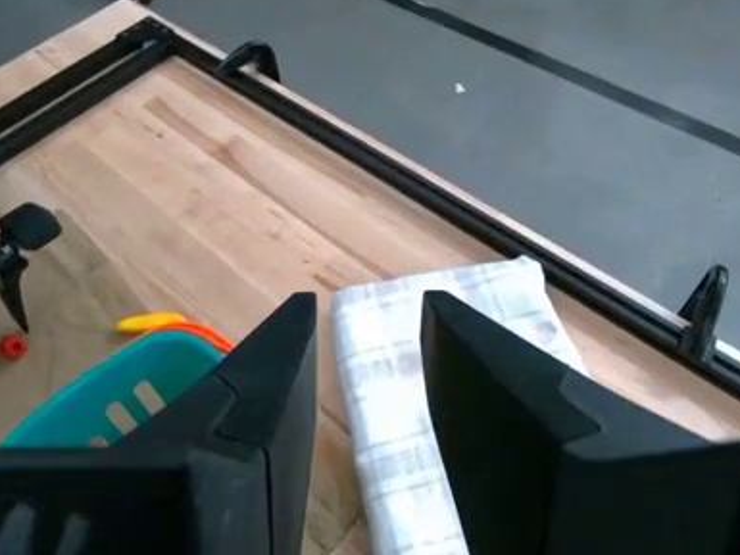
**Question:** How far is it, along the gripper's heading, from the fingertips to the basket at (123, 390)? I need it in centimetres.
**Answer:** 31.4

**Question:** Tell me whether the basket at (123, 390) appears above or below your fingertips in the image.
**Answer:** below

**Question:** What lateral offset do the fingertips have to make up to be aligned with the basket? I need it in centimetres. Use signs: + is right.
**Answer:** -16.4

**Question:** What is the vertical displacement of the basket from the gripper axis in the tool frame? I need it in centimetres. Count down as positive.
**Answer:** 25.1

